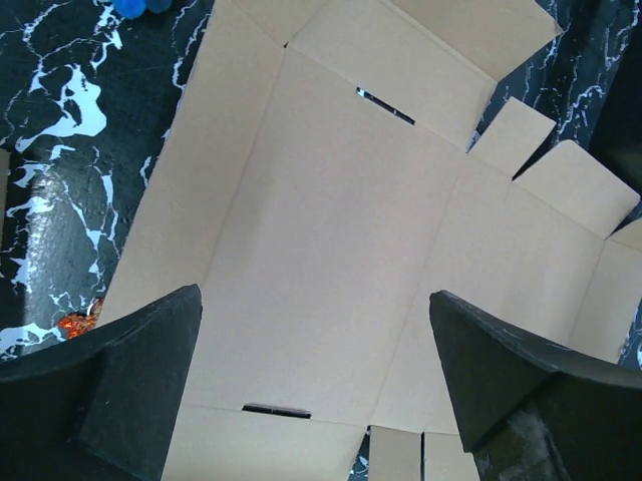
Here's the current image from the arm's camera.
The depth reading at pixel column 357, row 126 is 30 cm.
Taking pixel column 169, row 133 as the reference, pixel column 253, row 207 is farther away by 4 cm.
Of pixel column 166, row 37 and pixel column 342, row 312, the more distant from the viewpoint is pixel column 342, row 312.
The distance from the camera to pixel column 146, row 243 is 25 cm.
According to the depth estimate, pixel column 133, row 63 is 23 cm from the camera.
